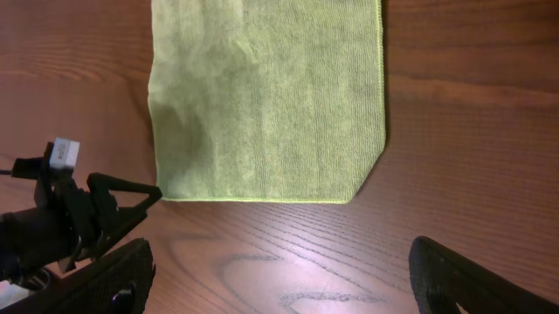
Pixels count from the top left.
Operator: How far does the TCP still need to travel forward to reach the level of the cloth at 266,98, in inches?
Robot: roughly 9.5 inches
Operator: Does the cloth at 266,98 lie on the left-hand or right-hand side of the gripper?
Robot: left
